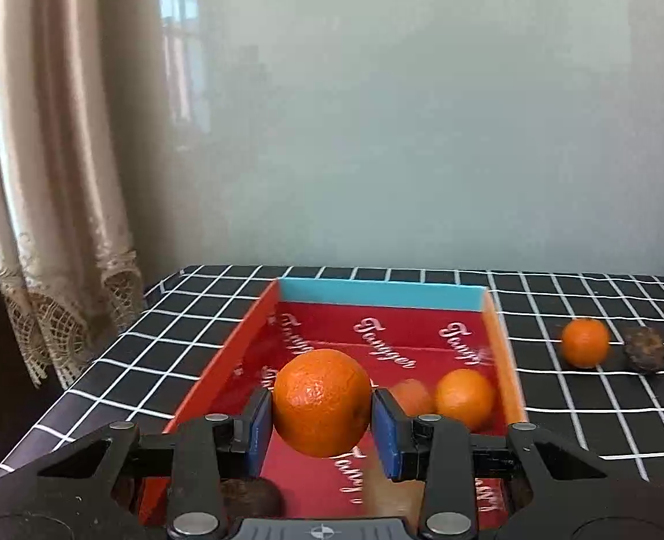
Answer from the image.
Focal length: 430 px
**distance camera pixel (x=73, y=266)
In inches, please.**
19.7

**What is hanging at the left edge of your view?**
A beige curtain

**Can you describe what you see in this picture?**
My gripper is holding an orange fruit over a red box with more fruit in it, on a black surface with a white grid, with a curtain and a pale wall behind.

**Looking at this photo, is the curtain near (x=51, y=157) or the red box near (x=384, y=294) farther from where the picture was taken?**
curtain

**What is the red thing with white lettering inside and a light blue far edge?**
An open box

